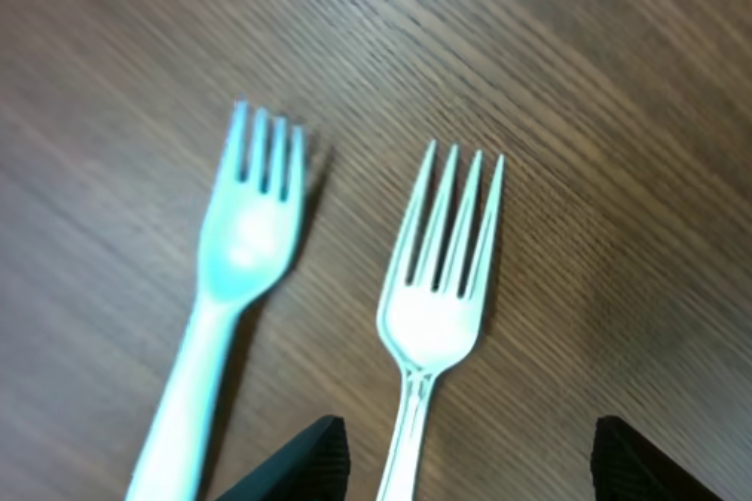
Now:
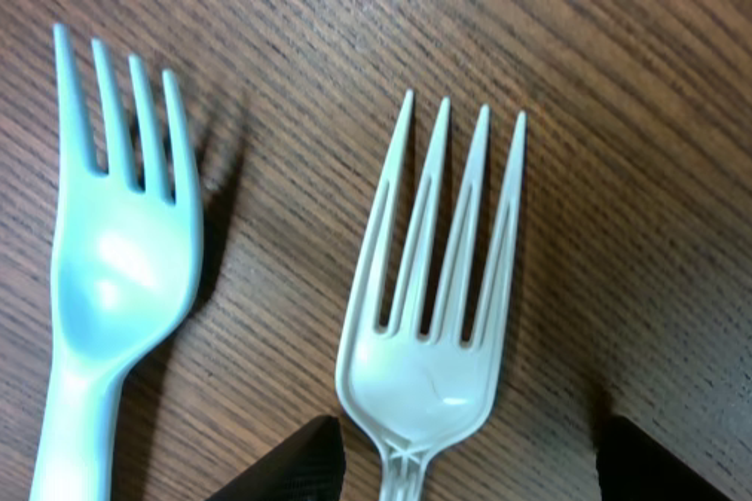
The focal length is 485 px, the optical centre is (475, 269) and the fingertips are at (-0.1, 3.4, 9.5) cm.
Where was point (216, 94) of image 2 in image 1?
[315, 136]
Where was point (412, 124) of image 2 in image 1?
[434, 159]
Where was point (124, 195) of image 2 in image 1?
[254, 195]
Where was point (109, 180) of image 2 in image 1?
[246, 185]
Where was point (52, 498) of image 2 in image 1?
[179, 401]
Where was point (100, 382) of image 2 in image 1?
[220, 320]
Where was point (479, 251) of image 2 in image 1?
[471, 239]
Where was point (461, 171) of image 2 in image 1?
[463, 189]
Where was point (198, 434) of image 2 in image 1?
[275, 364]
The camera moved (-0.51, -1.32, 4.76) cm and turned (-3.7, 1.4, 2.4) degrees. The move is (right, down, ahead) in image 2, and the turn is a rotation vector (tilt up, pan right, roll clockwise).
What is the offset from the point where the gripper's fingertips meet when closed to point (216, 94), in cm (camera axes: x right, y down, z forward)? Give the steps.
Match in image 1: (315, 136)
Lens distortion: small
Without the rotation = (315, 136) rotated by (3.7, -1.4, -2.4) degrees = (292, 108)
Shift in x = 292 - 216 = 76 px
Pixels from centre = 292 - 475 = -183 px
Depth = (focal length * move right - pixels from centre * move ahead) / shift = (485 * (-0.51) - (-183) * 4.76) / 76 = (-247.35 - (-871.08)) / 76 = 623.73 / 76 = 8.2 cm
Right of the camera = (x - centre x) * depth / focal length = (216 - 475) * 8.2 / 485 = -4.4 cm
Down from the camera = (y - centre y) * depth / focal length = (94 - 269) * 8.2 / 485 = -3.0 cm
From the fingertips = (right, down, depth) - fingertips = (-4.4, -3.0, 8.2) - (-0.1, 3.4, 9.5) = (-4.3, -6.4, -1.3) cm
Would the fingertips close on that exact spot? no
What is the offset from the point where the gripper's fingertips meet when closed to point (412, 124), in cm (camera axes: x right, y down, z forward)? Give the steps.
Match in image 1: (434, 159)
Lens distortion: small
Without the rotation = (434, 159) rotated by (3.7, -1.4, -2.4) degrees = (416, 127)
Shift in x = 416 - 412 = 4 px, too small to triangulate
Depth by eye: about 8.0 cm
Right of the camera = (x - centre x) * depth / focal length = (412 - 475) * 8.0 / 485 = -1.0 cm
Down from the camera = (y - centre y) * depth / focal length = (124 - 269) * 8.0 / 485 = -2.4 cm
From the fingertips = (right, down, depth) - fingertips = (-1.0, -2.4, 8.0) - (-0.1, 3.4, 9.5) = (-0.9, -5.8, -1.5) cm
Would the fingertips close on that exact spot? no
